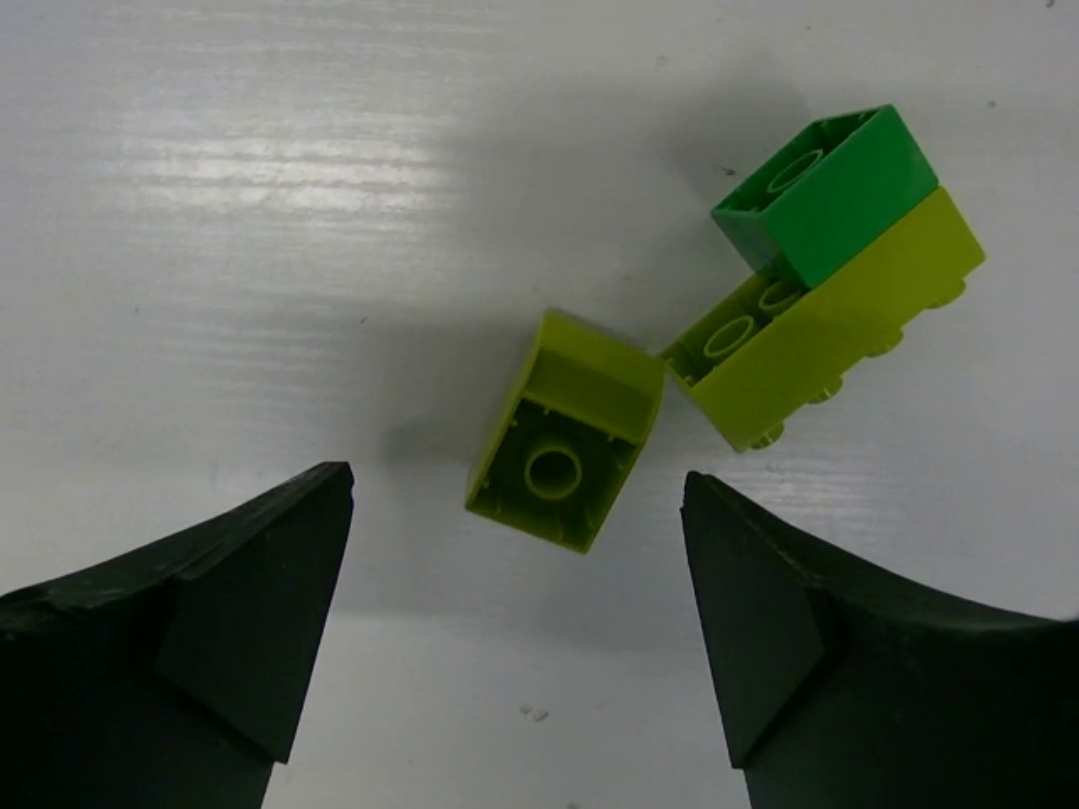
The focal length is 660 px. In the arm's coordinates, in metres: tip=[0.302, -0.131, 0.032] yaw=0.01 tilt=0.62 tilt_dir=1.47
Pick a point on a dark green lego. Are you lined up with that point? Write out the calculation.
Dark green lego: at (852, 176)
Going straight down, the gripper lands at: (511, 476)
Gap right in the picture ≈ 0.066 m
Gap up in the picture ≈ 0.066 m
Picture right, in the arm's axes = (cos(yaw), sin(yaw)) = (cos(0.01), sin(0.01)) = (1.000, 0.010)
Picture up, in the arm's axes = (-sin(yaw), cos(yaw)) = (-0.010, 1.000)
Move = gap right × picture right + gap up × picture up = 0.066 × (1.000, 0.010) + 0.066 × (-0.010, 1.000) = (0.065, 0.067) m
Goal = tip + move = (0.302, -0.131) + (0.065, 0.067) = (0.367, -0.064) m
Length of the move = √(0.065² + 0.067²) = 0.093 m
Lined up (within 0.02 m)? 0.093 ≥ 0.02, so no
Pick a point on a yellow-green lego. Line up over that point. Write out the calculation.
Yellow-green lego: at (773, 349)
Going straight down, the gripper lands at: (511, 476)
Gap right in the picture ≈ 0.053 m
Gap up in the picture ≈ 0.031 m
Picture right, in the arm's axes = (cos(yaw), sin(yaw)) = (cos(0.01), sin(0.01)) = (1.000, 0.010)
Picture up, in the arm's axes = (-sin(yaw), cos(yaw)) = (-0.010, 1.000)
Move = gap right × picture right + gap up × picture up = 0.053 × (1.000, 0.010) + 0.031 × (-0.010, 1.000) = (0.053, 0.032) m
Goal = tip + move = (0.302, -0.131) + (0.053, 0.032) = (0.355, -0.099) m
Length of the move = √(0.053² + 0.032²) = 0.062 m
Lined up before the move (within 0.02 m)? 0.062 ≥ 0.02, so no
